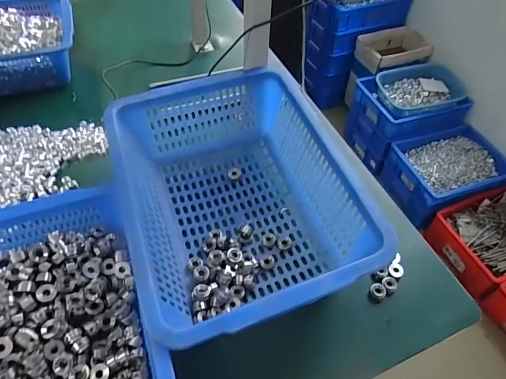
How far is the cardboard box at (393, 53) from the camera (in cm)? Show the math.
Endpoints: (354, 57), (423, 36)
Physical size ≈ 35.2 cm
Apparent size = √((423 − 354)² + (57 − 36)²) = 72 px
Focal length ≈ 360 px
Depth = focal length × physical size / apparent size = 360 × 35.2 / 72 = 176.0 cm
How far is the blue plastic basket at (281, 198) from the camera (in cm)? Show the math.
Endpoints: (138, 290), (389, 223)
Physical size ≈ 34.6 cm
Apparent size = √((389 − 138)² + (290 − 223)²) = 260 px
Depth = focal length × physical size / apparent size = 360 × 34.6 / 260 = 47.9 cm
